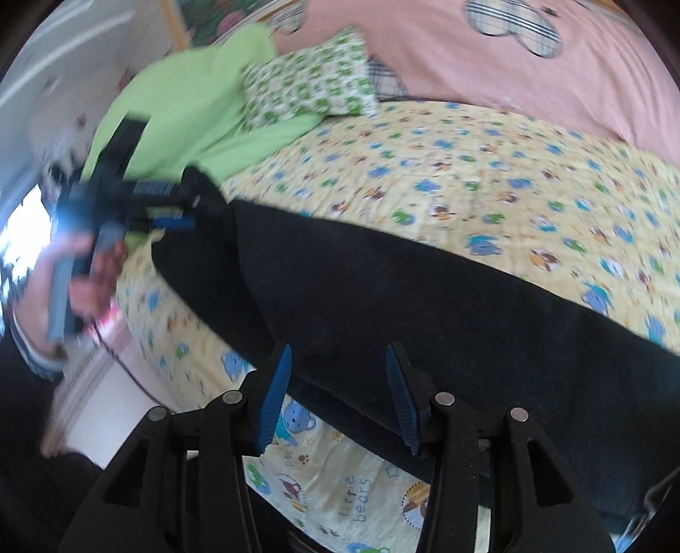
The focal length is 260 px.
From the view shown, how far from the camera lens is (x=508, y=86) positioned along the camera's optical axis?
0.344 meters

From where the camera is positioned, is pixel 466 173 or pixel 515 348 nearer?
pixel 515 348

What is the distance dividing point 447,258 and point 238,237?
222mm

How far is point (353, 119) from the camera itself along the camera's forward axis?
53.8cm

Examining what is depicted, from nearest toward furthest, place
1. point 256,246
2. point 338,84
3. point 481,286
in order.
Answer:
point 481,286 → point 256,246 → point 338,84

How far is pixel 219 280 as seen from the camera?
26.4 centimetres

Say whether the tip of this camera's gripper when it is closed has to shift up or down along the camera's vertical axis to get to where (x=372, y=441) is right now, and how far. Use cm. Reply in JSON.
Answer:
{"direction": "down", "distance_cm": 5.7}

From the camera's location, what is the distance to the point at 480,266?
172mm

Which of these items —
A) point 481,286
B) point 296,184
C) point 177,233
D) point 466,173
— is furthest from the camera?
point 296,184

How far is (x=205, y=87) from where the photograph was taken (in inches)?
20.65

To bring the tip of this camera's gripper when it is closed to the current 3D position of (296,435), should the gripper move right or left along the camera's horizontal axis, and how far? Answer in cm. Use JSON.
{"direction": "left", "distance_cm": 3.0}

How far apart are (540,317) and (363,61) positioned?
0.651 m

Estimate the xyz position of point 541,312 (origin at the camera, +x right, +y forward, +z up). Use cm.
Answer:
(13.5, 13.3, -2.1)

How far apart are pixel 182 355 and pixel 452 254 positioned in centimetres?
27.3

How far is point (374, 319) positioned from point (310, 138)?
517 mm

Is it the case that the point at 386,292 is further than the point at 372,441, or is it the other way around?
the point at 386,292

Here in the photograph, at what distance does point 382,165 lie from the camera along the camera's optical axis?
1.232ft

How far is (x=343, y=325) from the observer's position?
182 millimetres

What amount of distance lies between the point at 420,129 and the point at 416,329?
43.3cm

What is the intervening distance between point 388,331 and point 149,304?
0.332 m

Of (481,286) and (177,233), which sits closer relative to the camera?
(481,286)

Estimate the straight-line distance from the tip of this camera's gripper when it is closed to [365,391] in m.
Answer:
0.038

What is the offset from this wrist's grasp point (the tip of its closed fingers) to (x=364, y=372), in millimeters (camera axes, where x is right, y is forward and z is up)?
(15, 25, -21)

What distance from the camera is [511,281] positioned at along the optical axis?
15.5 centimetres

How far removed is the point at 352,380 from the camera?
0.505 ft

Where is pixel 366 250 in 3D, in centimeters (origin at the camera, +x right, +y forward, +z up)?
(2.4, 21.8, 2.4)

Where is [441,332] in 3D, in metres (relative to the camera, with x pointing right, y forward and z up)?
(0.066, 0.154, -0.033)
